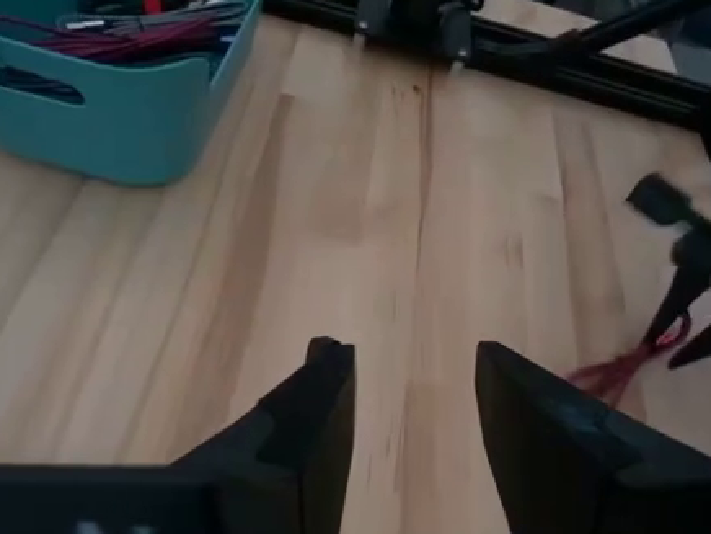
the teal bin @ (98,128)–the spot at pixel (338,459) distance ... 32.9 cm.
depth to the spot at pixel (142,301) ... 35.5 cm.
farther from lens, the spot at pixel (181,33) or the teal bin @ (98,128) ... The spot at pixel (181,33).
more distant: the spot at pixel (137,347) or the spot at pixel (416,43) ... The spot at pixel (416,43).
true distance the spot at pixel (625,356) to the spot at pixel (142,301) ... 36.2 cm.
